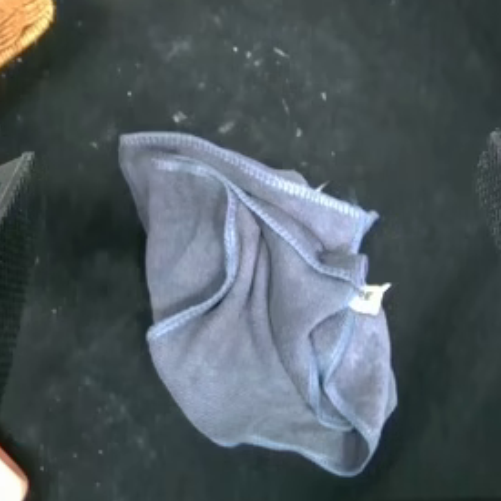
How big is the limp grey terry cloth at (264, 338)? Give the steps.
True size ≈ 15.3 cm
Edge pixels: (244, 158), (277, 449)
Size in the image = √((277 − 244)² + (449 − 158)²) = 293 px
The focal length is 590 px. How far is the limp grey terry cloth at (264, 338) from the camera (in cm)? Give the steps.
Depth = focal length × true size / size in the image = 590 × 15.3 / 293 = 30.8 cm
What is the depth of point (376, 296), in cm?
31.1
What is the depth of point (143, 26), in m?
0.376
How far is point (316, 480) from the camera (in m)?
0.308
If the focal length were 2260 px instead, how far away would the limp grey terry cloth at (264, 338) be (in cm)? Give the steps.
Depth = focal length × true size / size in the image = 2260 × 15.3 / 293 = 118.0 cm
